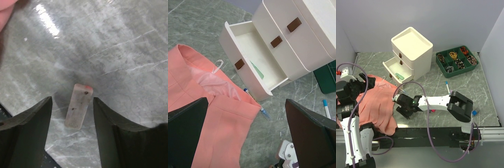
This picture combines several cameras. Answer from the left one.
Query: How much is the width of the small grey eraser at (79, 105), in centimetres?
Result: 2.0 centimetres
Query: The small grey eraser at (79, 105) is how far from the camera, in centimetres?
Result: 15.0 centimetres
